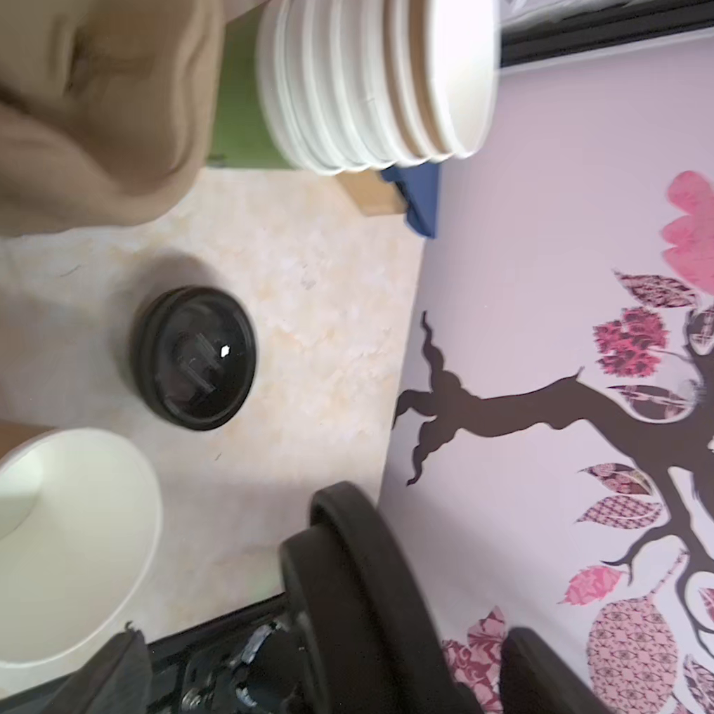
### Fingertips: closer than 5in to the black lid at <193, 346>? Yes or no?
No

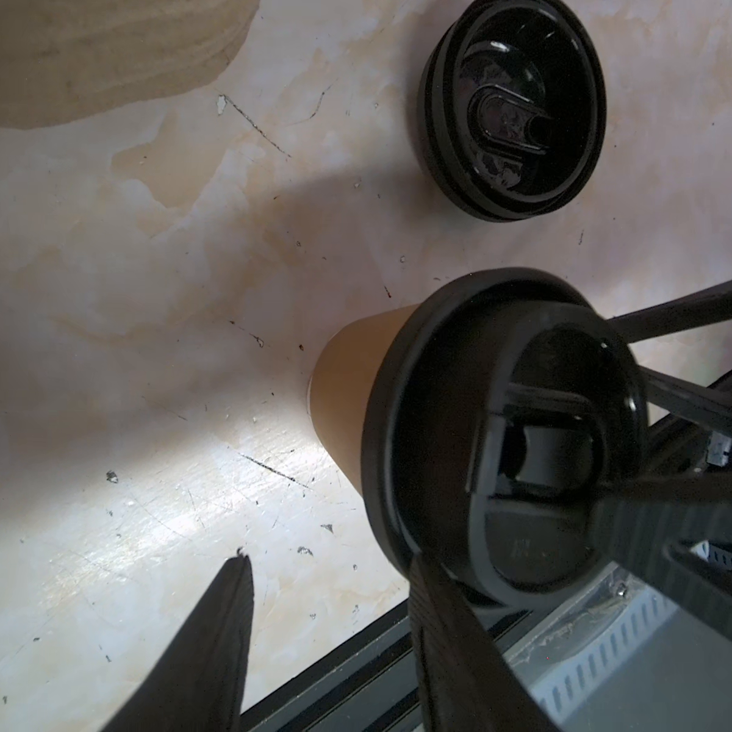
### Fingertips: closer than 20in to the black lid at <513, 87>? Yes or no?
Yes

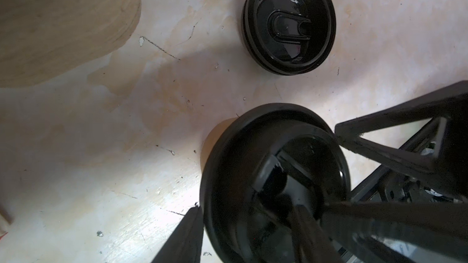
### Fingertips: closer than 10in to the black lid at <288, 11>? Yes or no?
Yes

